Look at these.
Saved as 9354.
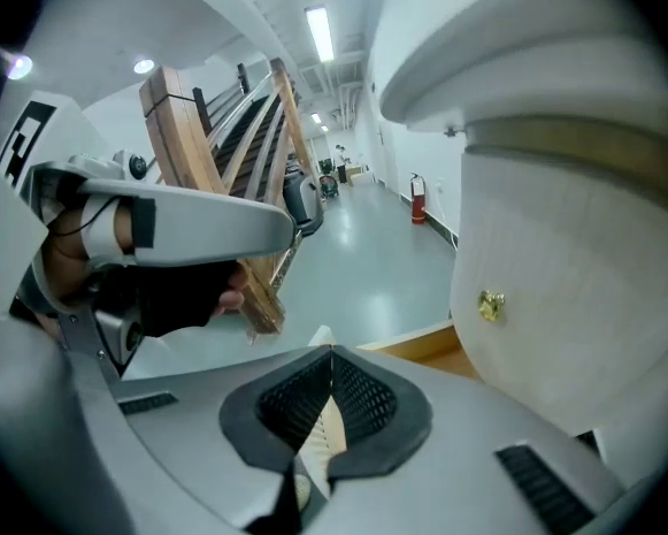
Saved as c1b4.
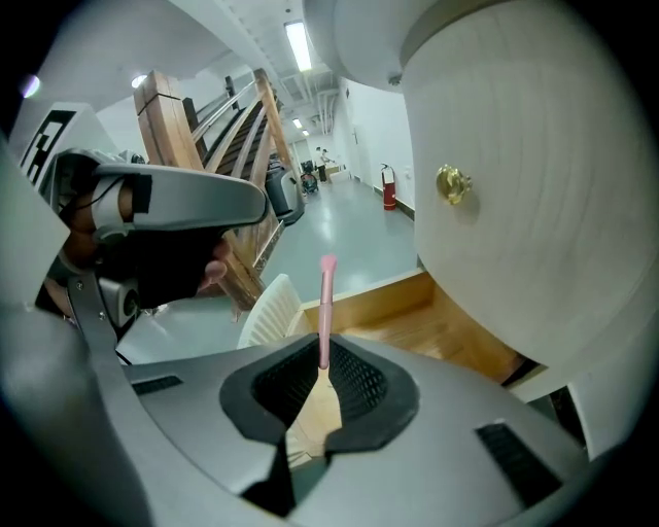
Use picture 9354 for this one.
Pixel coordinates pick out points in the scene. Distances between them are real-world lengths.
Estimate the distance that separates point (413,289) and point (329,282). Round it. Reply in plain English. Straight line: 0.57 metres.
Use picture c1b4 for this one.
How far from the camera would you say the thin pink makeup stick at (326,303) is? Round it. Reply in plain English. I'd say 0.12 metres.
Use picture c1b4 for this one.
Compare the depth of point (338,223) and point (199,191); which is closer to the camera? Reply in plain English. The closer one is point (199,191).
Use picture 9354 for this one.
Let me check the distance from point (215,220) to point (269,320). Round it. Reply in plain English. Roughly 0.92 metres in a straight line.
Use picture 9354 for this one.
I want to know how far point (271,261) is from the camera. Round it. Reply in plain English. The camera is 1.26 metres from point (271,261).
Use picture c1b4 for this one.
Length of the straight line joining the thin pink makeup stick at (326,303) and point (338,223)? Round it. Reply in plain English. ~1.64 metres
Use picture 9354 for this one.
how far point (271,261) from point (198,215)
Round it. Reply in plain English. About 1.27 metres.
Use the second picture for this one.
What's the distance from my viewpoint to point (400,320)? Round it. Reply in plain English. Roughly 0.31 metres from the viewpoint.
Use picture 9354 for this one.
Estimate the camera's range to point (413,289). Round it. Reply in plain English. 0.99 metres or so.
